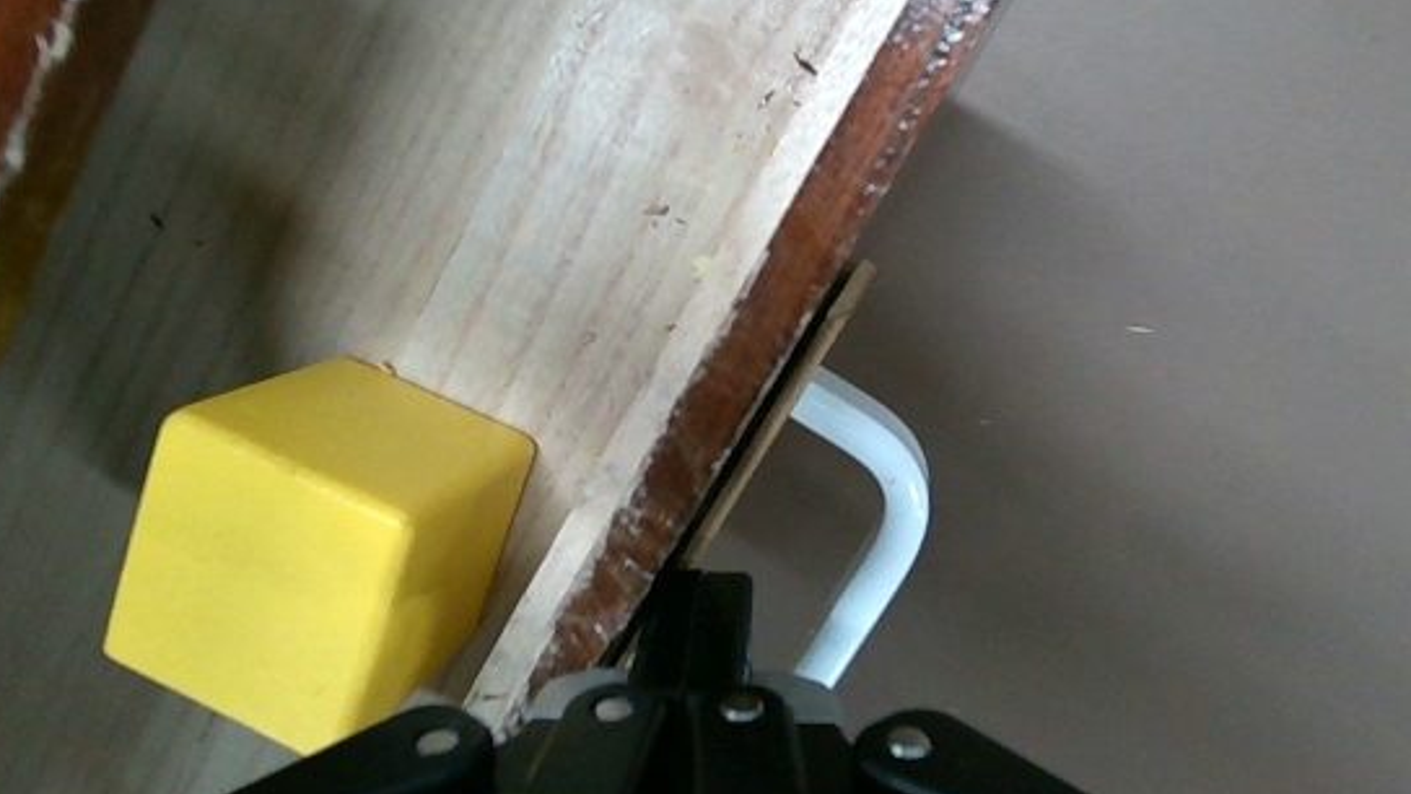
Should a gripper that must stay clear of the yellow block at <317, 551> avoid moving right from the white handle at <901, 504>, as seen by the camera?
No

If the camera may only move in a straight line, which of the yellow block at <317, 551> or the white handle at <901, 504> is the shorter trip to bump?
The yellow block

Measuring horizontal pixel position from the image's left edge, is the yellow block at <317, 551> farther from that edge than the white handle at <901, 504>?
No

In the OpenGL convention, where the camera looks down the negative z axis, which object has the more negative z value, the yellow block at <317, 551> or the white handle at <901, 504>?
The white handle

